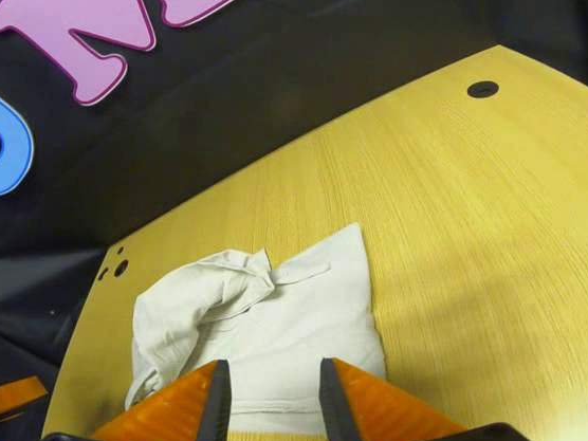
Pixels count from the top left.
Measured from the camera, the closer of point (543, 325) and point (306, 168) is point (543, 325).
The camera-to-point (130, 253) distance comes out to 85.6 centimetres.
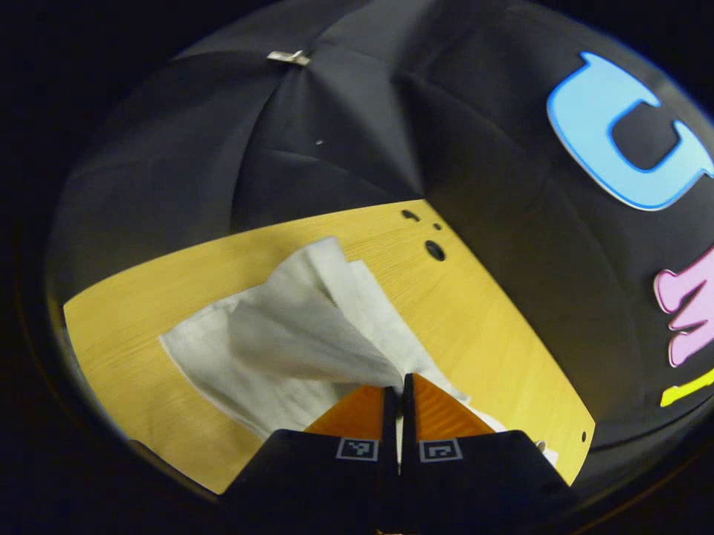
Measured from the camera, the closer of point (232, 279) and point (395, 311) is point (232, 279).
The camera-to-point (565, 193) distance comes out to 28.9 centimetres.
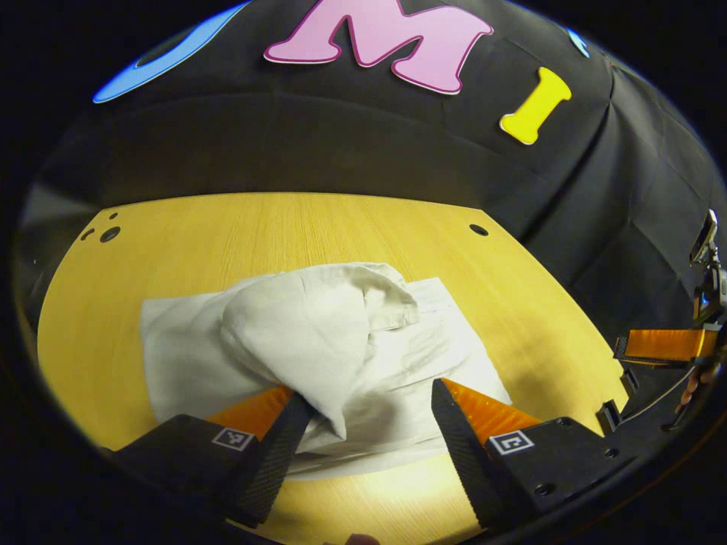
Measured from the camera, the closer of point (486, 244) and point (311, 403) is point (311, 403).
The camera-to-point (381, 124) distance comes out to 37.3 centimetres.
